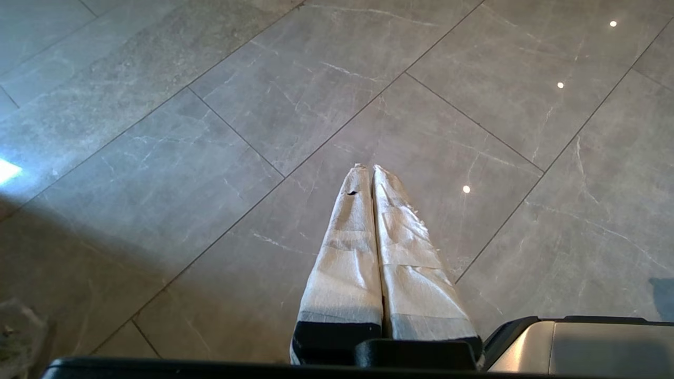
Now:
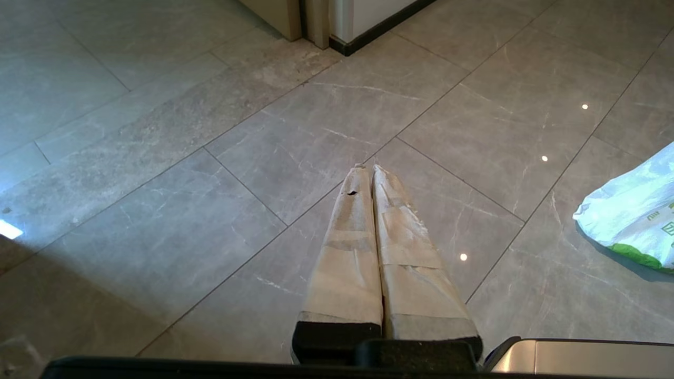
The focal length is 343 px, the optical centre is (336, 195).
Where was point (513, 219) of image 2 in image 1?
[531, 169]
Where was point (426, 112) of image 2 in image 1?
[440, 41]
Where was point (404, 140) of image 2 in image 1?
[414, 77]
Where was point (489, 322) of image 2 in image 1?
[498, 279]
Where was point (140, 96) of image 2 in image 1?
[110, 23]
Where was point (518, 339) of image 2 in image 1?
[535, 319]
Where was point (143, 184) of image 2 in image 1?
[124, 131]
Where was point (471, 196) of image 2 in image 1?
[487, 142]
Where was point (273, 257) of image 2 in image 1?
[270, 212]
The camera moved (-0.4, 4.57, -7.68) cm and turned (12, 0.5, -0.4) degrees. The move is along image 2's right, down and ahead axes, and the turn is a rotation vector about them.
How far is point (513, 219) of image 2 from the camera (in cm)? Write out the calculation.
In image 1: (531, 169)
Lens distortion: small
Without the rotation = (531, 169) rotated by (-12, -0.5, 0.4) degrees = (528, 242)
Shift in y = 242 − 219 = 23 px
Pixels from centre = 242 − 195 = 47 px
Depth = (focal length × move down − pixels from centre × move ahead) / shift = (343 × 4.57 − 47 × (-7.68)) / 23 = (1567.51 − (-360.96)) / 23 = 1928.47 / 23 = 83.8 cm
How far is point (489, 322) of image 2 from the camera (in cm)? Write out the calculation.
In image 1: (498, 279)
Lens distortion: small
Without the rotation = (498, 279) rotated by (-12, -0.5, 0.4) degrees = (506, 361)
Shift in y = 361 − 322 = 39 px
Pixels from centre = 361 − 195 = 166 px
Depth = (focal length × move down − pixels from centre × move ahead) / shift = (343 × 4.57 − 166 × (-7.68)) / 39 = (1567.51 − (-1274.88)) / 39 = 2842.39 / 39 = 72.9 cm
